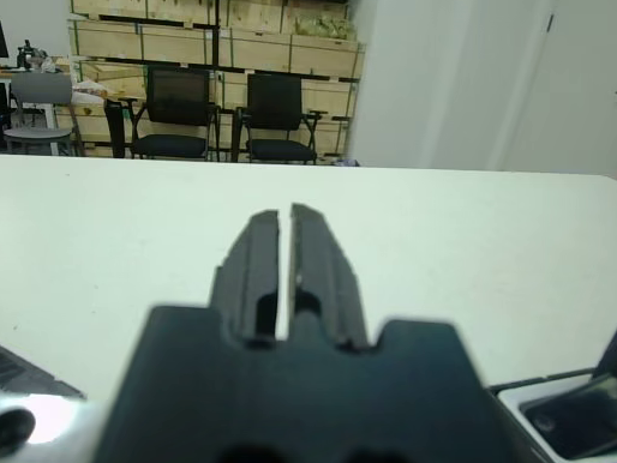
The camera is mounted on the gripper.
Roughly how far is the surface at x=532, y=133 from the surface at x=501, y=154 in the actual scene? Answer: about 25 centimetres
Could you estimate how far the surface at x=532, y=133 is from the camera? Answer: about 239 centimetres
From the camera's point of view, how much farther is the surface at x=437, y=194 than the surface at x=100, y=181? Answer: about 9 centimetres
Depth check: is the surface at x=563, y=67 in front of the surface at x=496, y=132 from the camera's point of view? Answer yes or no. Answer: yes
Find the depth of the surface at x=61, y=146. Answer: about 223 centimetres
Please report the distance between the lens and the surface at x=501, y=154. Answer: about 262 centimetres
